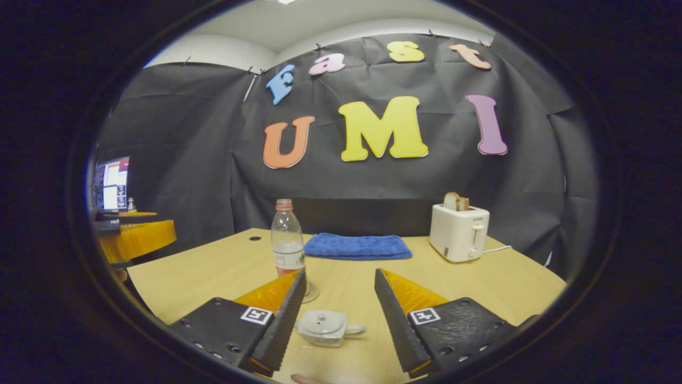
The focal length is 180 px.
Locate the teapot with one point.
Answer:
(325, 327)

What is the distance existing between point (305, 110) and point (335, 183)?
490mm

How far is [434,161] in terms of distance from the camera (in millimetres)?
556

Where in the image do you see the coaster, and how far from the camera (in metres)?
(311, 293), 0.303 metres

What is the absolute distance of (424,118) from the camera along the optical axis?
0.558 meters

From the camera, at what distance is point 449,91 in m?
0.494

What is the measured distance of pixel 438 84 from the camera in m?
0.515

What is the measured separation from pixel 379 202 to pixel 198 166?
1.045m

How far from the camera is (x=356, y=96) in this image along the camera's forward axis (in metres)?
0.681

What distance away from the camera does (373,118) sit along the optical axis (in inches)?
25.51

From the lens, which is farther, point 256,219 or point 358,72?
point 256,219

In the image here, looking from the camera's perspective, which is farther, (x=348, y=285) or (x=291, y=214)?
(x=348, y=285)

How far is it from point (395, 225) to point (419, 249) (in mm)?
155

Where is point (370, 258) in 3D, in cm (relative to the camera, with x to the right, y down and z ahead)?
(8.5, 21.8, 48.2)

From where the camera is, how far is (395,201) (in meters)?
0.623

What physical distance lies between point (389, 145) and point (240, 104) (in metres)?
1.205

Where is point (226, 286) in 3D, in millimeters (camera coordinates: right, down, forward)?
(-279, 249, 287)

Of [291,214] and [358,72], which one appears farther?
[358,72]

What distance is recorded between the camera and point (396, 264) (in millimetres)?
431
